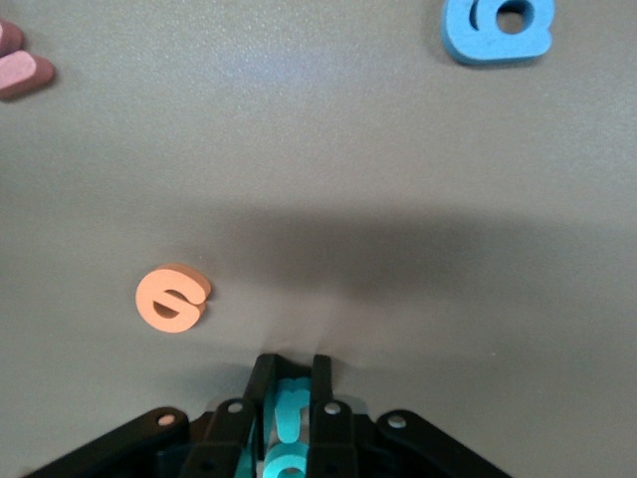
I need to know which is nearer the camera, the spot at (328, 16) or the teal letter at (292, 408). the spot at (328, 16)
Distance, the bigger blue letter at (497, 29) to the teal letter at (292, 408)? approx. 0.151 meters
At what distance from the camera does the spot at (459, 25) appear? approx. 0.119 meters
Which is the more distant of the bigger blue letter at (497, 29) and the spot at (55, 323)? the spot at (55, 323)
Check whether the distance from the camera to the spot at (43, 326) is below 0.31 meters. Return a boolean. true
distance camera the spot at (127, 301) approx. 0.153 meters
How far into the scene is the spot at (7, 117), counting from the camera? approx. 0.138 meters
